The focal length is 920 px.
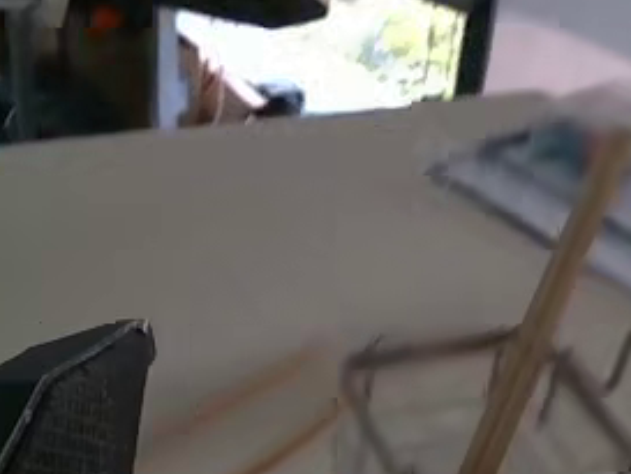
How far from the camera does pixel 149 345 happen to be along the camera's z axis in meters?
0.101

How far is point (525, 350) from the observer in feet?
1.079

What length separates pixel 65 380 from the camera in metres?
0.078

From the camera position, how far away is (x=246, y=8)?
410mm

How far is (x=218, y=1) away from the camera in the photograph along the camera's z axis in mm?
408
